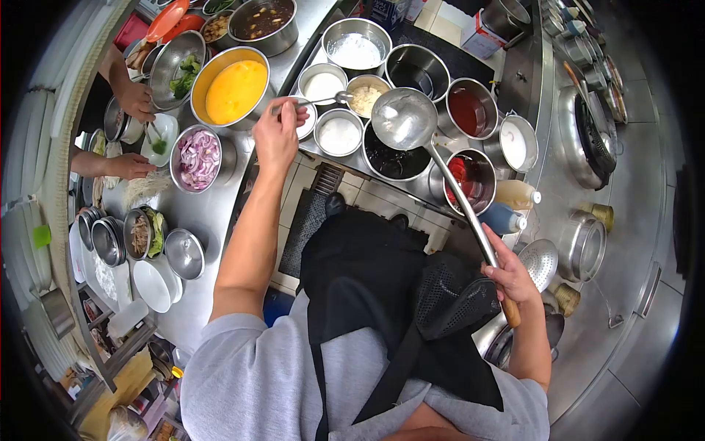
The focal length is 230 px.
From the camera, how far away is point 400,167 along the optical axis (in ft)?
1.876

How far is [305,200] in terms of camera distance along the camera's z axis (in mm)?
1384

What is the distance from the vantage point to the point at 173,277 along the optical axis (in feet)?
1.793

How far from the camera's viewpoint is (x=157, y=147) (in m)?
0.464

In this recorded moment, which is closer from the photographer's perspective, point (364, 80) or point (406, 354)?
point (406, 354)

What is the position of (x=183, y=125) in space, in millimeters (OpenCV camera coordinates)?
(-454, -269, 456)

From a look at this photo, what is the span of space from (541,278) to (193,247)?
1292 mm

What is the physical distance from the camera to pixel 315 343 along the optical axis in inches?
8.05

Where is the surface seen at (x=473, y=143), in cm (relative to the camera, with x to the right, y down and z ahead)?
(40.4, -25.7, 60.9)

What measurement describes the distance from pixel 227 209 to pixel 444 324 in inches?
21.91

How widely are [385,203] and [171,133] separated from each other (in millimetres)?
1194

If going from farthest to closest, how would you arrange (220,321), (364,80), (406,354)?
(364,80), (220,321), (406,354)

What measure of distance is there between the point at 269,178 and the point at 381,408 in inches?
12.62

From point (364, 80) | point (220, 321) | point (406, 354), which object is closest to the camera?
point (406, 354)

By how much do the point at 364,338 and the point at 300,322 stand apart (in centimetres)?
7.4

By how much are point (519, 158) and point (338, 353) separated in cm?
74.7

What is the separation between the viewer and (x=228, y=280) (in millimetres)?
303

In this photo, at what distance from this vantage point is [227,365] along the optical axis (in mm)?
157

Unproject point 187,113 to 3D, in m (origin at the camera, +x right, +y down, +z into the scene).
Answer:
(-0.435, -0.299, 0.444)

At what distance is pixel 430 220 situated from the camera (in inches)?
55.20

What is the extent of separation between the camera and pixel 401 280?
1.097 ft
